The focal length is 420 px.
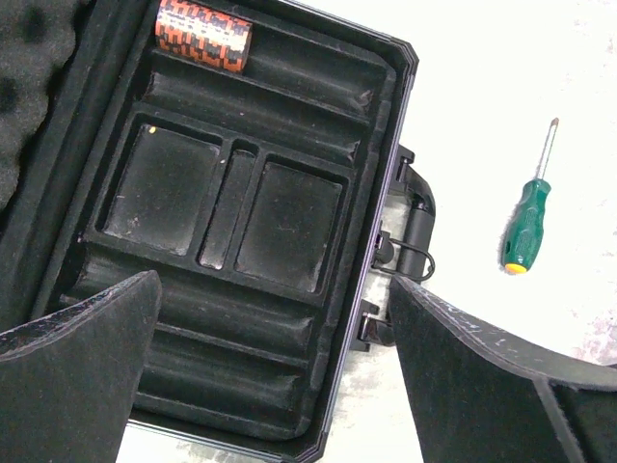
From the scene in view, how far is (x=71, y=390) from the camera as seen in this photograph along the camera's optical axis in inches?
3.47

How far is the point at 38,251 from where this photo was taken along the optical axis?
25.1 centimetres

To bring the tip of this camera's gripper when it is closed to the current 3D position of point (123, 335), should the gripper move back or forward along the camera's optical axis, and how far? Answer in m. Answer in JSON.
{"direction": "back", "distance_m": 0.033}

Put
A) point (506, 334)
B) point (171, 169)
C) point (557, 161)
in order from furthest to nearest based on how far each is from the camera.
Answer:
point (557, 161) → point (171, 169) → point (506, 334)

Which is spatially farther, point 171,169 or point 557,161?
point 557,161

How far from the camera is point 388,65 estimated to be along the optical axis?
33.5 cm

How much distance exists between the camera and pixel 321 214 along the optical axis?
1.103ft

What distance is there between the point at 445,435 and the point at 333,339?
0.654 ft

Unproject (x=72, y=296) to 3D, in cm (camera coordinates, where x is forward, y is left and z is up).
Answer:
(27.7, 16.2, -4.5)

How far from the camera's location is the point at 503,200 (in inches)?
15.15

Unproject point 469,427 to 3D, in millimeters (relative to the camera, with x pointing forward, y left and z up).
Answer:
(85, -33, -40)

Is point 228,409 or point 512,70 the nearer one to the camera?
point 228,409

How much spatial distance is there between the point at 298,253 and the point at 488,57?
269 mm

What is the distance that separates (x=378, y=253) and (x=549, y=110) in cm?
23.9

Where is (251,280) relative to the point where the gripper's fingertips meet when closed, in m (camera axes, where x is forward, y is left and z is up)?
(0.153, 0.029, -0.017)

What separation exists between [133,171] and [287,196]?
12.0 centimetres

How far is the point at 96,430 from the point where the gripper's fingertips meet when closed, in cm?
7.0

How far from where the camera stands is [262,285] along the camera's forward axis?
0.303 meters

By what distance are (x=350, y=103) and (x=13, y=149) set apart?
0.246 m

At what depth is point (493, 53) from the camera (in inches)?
16.01

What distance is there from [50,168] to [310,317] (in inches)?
8.02

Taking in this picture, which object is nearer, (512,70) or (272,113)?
(272,113)

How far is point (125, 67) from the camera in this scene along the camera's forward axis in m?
0.291

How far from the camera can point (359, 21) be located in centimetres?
38.2

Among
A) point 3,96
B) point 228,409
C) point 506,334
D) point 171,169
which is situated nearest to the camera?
point 506,334

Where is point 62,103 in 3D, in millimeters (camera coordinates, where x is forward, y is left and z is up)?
(259, 158, 82)

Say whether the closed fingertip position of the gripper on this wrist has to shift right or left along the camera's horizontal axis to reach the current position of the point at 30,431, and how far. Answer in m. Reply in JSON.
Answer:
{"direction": "left", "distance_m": 0.039}
